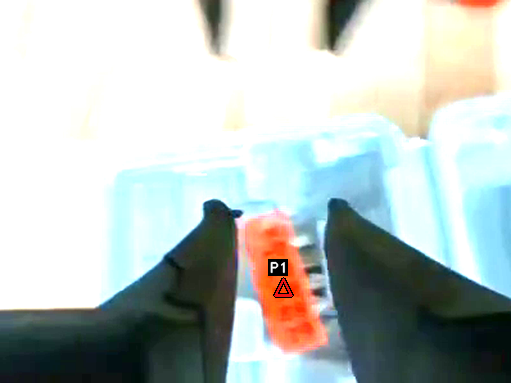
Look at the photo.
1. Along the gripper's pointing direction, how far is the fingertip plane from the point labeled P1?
1.1 inches
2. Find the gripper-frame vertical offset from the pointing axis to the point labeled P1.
down: 1.7 inches
